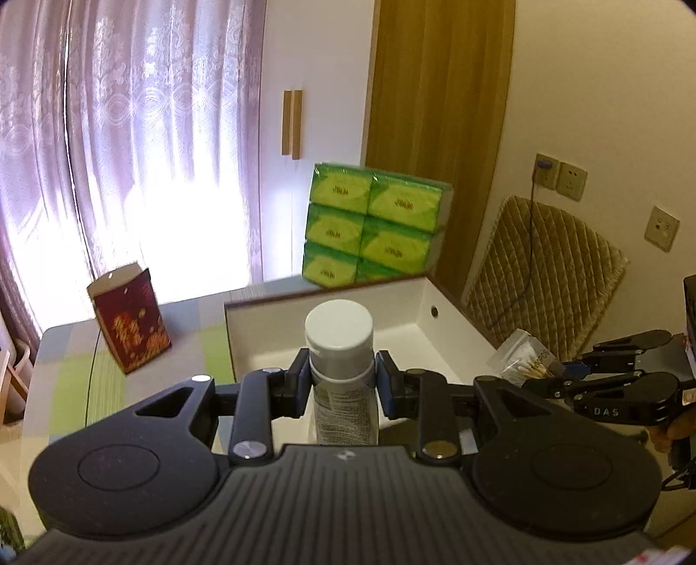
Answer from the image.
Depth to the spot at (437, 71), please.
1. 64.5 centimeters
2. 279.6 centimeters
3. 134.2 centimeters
1

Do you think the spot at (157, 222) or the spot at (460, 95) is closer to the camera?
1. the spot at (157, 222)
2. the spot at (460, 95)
2

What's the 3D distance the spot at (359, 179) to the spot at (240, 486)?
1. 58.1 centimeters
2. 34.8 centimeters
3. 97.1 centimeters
1

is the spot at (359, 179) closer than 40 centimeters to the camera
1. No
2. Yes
1

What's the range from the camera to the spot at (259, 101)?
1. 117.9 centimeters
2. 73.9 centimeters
1

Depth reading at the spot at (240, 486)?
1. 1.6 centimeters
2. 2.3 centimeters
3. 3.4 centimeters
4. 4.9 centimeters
4

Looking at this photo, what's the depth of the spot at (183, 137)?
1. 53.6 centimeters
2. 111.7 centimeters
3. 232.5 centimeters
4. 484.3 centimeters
2

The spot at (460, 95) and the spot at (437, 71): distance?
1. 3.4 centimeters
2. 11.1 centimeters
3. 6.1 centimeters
2

